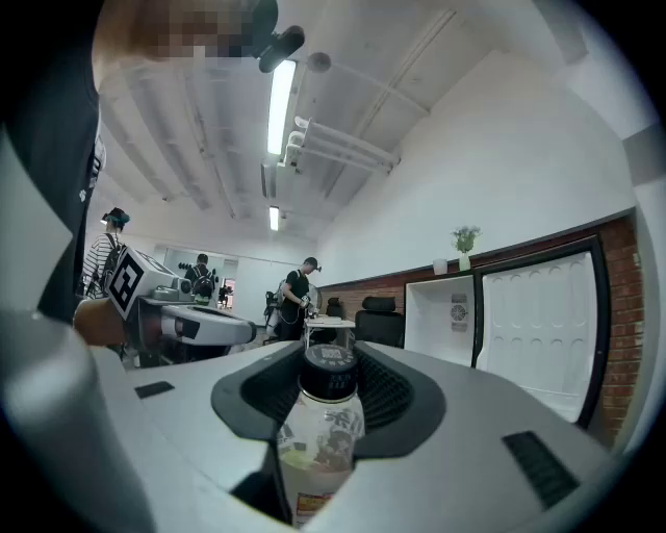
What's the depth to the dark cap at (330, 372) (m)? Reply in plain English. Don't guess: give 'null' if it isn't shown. The dark cap at (330, 372) sits about 0.08 m away.
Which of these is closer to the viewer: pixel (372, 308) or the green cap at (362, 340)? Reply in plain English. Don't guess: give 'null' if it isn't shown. null
